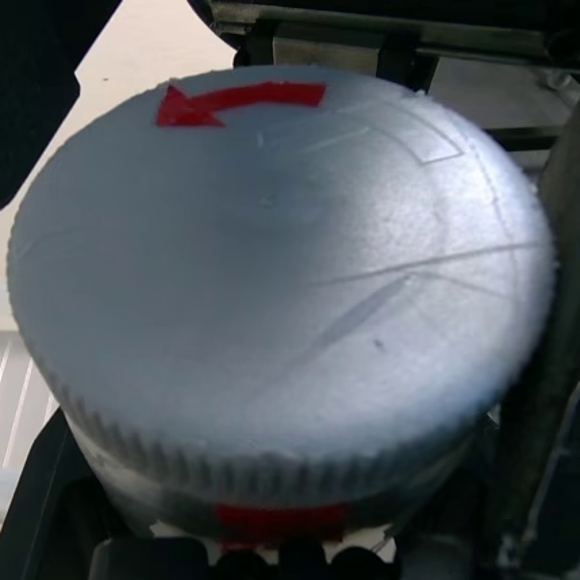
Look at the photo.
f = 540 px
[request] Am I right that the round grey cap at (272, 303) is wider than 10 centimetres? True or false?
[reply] False.
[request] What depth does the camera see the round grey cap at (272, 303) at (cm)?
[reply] Roughly 5.5 centimetres.
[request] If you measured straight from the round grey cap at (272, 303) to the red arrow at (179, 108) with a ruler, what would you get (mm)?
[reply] Roughly 34 millimetres.
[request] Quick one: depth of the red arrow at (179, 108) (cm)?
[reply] Roughly 7.2 centimetres.
